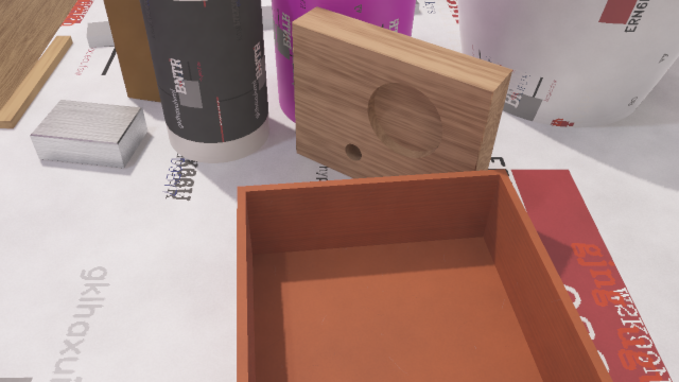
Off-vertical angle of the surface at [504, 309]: 90 degrees
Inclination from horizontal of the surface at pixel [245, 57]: 90 degrees
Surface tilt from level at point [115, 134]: 1 degree
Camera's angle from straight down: 48 degrees
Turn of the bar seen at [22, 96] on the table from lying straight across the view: 89 degrees
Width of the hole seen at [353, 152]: 11mm
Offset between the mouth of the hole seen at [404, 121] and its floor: 7mm
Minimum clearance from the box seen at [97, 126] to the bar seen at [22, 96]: 31mm
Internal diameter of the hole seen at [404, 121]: 43mm
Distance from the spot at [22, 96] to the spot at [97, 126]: 83mm
